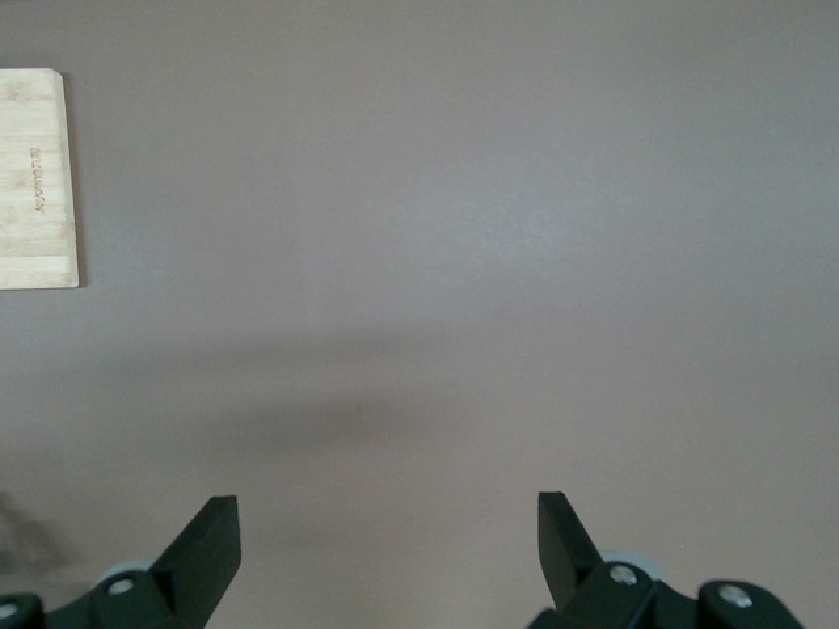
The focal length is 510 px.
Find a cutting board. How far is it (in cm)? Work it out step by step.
Position in the image: (39, 258)
Opposite edges: (39, 70), (39, 287)
Span in pixels = 287 - 70 = 217 px
Actual span ≈ 23.7 cm
Depth = focal length × actual span / span in pixels = 510 × 23.7 / 217 = 55.7 cm
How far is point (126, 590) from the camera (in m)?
0.102
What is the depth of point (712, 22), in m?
0.557
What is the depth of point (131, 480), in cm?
59.3
